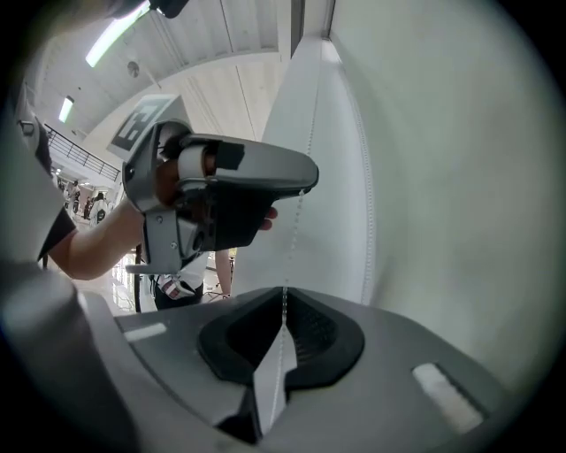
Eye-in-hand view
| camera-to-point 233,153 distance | 10.0 cm |
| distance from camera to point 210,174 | 9.9 cm |
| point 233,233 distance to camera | 13.1 cm |
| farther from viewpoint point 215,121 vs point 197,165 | Point 215,121 |
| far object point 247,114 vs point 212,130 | Point 212,130 |
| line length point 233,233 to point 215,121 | 257.6 cm |
